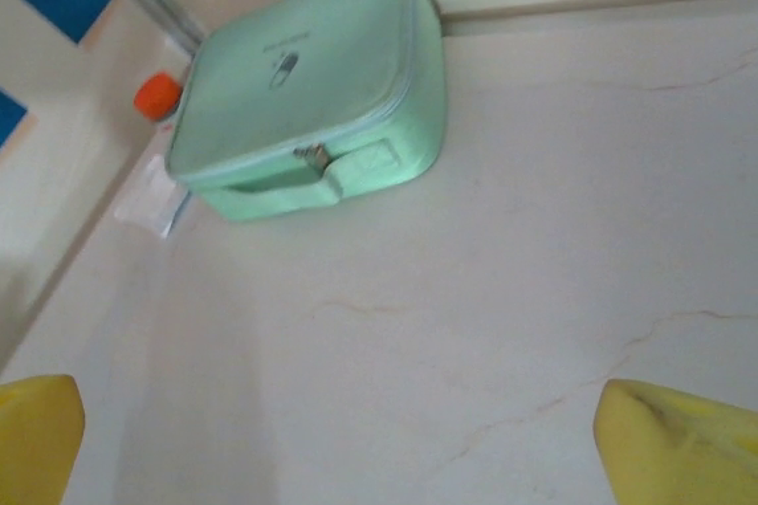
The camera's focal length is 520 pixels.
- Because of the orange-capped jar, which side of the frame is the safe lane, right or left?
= right
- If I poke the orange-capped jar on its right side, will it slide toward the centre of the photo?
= no
